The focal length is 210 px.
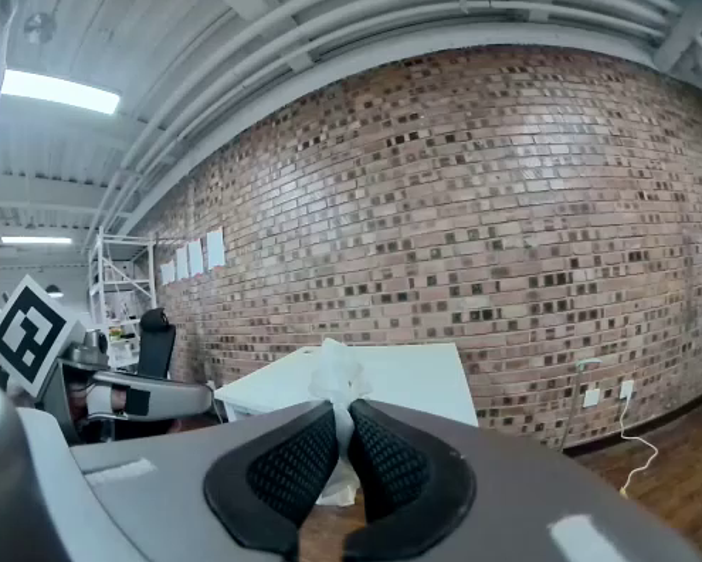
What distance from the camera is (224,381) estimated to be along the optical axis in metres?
1.46

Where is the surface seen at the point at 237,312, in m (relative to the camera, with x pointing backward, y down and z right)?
(-1.384, 0.219, -0.802)

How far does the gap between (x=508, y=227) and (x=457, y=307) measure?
0.42 m

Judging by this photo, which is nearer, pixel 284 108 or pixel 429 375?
pixel 429 375

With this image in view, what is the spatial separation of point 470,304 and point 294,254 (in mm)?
951

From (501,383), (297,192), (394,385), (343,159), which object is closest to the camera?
(394,385)

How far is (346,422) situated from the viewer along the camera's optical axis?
92 mm

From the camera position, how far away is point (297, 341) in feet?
3.94

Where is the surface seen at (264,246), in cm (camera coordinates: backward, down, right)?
(-128.9, -22.5, -54.5)

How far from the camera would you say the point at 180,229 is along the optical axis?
1695 mm

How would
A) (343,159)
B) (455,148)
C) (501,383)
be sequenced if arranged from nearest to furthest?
(501,383)
(455,148)
(343,159)

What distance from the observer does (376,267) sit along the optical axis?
1036 mm

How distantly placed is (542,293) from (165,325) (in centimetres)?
223.0

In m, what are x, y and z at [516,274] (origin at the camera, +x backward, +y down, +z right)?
(-0.808, -0.038, 0.726)

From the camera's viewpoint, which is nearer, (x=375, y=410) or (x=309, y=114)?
(x=375, y=410)

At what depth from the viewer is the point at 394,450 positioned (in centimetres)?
6.3

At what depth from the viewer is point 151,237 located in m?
1.98

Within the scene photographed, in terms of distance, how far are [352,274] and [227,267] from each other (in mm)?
967

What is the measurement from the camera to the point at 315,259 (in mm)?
1156

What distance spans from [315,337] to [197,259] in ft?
4.19

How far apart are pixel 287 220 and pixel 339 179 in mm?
388

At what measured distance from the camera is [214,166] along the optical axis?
4.961ft

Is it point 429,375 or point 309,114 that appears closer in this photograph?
point 429,375
